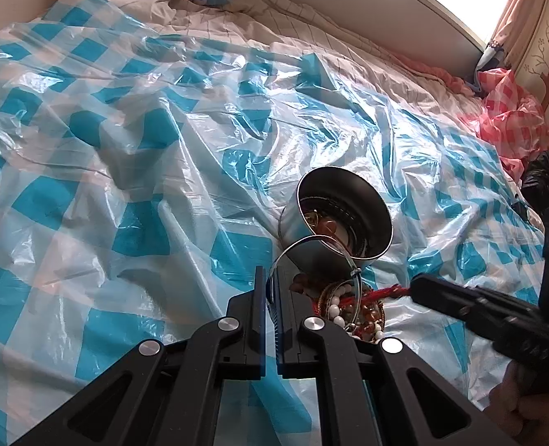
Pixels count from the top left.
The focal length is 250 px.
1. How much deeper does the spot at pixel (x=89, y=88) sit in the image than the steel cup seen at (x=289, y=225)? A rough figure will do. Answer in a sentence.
Seen from the camera, the spot at pixel (x=89, y=88) lies further off than the steel cup seen at (x=289, y=225) by about 4 cm.
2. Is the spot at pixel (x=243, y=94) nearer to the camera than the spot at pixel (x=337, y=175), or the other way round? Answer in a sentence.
Between the spot at pixel (x=337, y=175) and the spot at pixel (x=243, y=94), the one closer to the camera is the spot at pixel (x=337, y=175).
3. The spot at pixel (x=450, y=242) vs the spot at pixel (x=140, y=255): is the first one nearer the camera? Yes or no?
No.
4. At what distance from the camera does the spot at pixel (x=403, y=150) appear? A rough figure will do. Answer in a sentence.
In this image, the depth of the spot at pixel (x=403, y=150) is roughly 42 cm.
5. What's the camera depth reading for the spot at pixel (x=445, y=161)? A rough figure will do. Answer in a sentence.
In camera coordinates, the spot at pixel (x=445, y=161) has a depth of 40 cm.
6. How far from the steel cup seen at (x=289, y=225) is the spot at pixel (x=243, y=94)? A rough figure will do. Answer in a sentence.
The real-world distance between the spot at pixel (x=243, y=94) and the steel cup seen at (x=289, y=225) is approximately 27 cm.
